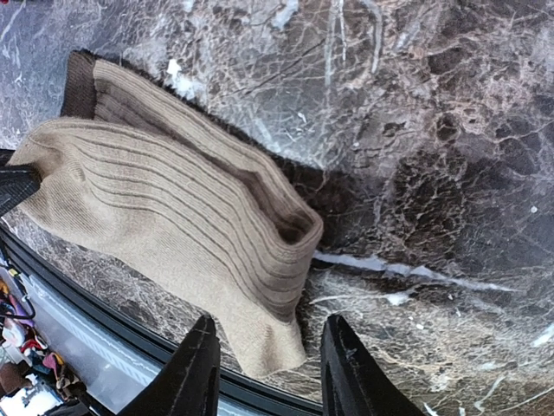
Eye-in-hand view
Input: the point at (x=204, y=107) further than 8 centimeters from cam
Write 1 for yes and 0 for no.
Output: 1
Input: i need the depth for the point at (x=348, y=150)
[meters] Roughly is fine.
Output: The point at (x=348, y=150) sits about 0.09 meters away.
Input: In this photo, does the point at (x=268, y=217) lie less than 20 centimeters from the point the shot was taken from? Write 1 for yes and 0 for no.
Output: 1
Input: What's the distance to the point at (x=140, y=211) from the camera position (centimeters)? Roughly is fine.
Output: Around 12 centimeters.
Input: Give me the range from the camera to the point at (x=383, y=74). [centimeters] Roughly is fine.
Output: It's 8 centimeters away.
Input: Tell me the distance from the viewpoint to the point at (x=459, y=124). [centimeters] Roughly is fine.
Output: 7 centimeters or so.
